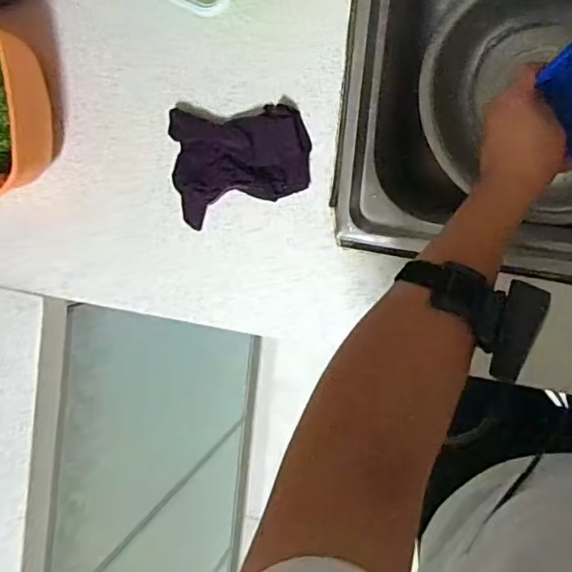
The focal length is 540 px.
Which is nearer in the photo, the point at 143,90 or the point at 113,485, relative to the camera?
the point at 143,90

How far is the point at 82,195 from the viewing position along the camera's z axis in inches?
27.58

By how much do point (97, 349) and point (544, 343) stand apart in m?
0.659

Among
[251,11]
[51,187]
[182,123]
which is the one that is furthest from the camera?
[51,187]

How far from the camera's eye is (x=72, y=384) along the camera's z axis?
2.961 feet

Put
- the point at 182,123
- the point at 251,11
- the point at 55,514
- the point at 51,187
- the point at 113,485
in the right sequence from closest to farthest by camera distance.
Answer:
the point at 251,11 → the point at 182,123 → the point at 51,187 → the point at 55,514 → the point at 113,485

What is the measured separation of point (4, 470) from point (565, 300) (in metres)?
0.721

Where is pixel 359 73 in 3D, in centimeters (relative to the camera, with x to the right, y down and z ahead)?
(7.5, -22.2, 53.4)

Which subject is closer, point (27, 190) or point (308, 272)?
point (308, 272)

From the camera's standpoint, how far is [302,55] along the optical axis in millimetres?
560

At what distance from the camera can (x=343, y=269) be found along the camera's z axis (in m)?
0.600

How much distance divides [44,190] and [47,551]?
1.625 ft

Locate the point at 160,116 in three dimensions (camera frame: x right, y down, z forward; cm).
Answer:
(-14.1, -19.8, 63.6)

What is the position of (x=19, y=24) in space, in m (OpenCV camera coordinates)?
(-0.314, -0.318, 0.671)

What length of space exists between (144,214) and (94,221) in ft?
0.222

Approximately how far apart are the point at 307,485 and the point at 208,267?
35.7 cm

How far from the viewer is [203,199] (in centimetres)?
63.4

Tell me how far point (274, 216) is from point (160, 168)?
144 mm

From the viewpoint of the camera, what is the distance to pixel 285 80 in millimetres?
574

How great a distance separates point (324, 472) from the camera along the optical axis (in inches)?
13.86

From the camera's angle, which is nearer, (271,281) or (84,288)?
(271,281)

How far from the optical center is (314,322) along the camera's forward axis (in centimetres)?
62.7

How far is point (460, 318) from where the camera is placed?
38.8 cm
